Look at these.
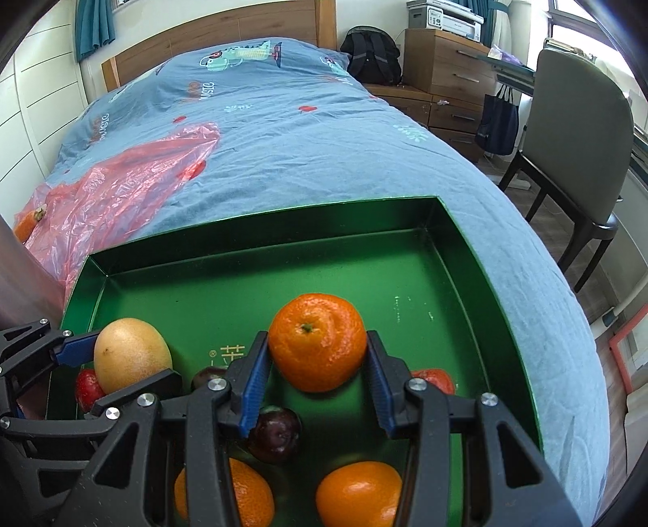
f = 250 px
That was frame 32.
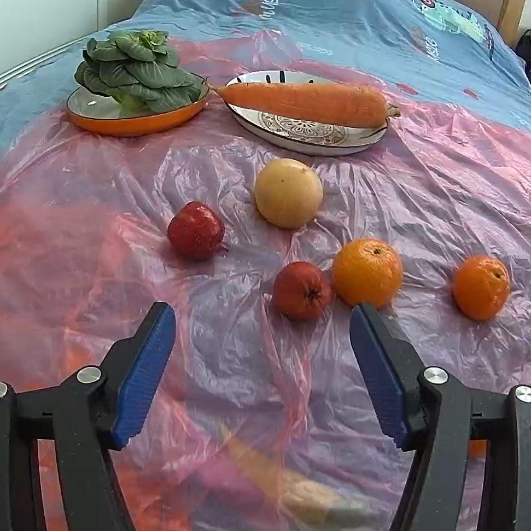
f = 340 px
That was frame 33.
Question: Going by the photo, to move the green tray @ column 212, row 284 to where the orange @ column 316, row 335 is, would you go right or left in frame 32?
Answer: right

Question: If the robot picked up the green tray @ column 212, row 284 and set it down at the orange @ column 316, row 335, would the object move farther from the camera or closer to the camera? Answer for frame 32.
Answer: closer

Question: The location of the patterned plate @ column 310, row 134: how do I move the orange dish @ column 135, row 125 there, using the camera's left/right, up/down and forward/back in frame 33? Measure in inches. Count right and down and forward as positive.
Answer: 6.8, 0.2, 1.0

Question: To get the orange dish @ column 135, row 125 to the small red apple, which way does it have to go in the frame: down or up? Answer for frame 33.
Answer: down

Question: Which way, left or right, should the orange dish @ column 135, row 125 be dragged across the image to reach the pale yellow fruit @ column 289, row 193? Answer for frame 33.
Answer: right

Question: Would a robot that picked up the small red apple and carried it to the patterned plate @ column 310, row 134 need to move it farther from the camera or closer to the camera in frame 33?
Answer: farther

